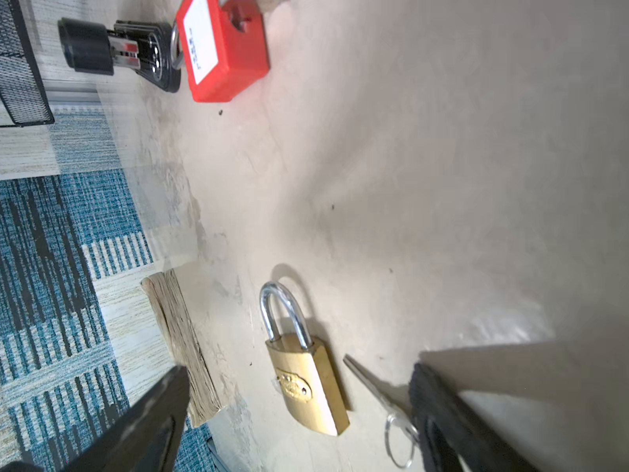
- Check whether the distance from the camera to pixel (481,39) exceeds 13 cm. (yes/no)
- No
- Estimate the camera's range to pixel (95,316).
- 19 in
